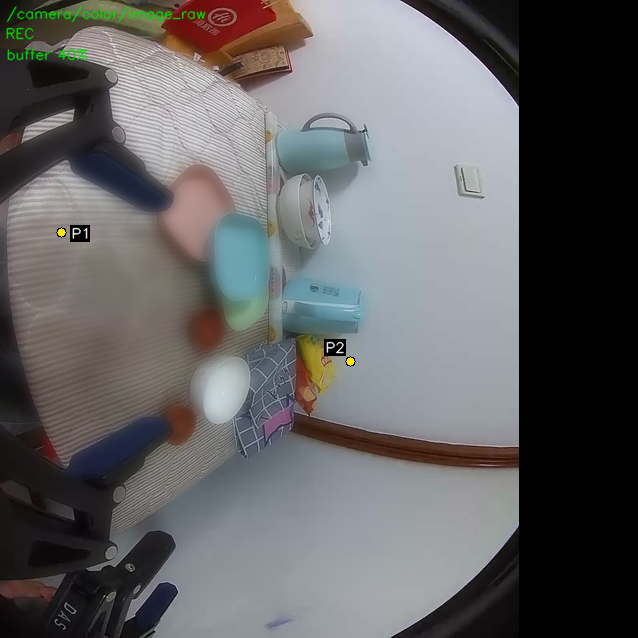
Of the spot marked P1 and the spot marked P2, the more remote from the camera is the spot marked P2.
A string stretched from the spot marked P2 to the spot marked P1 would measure 29.6 inches.
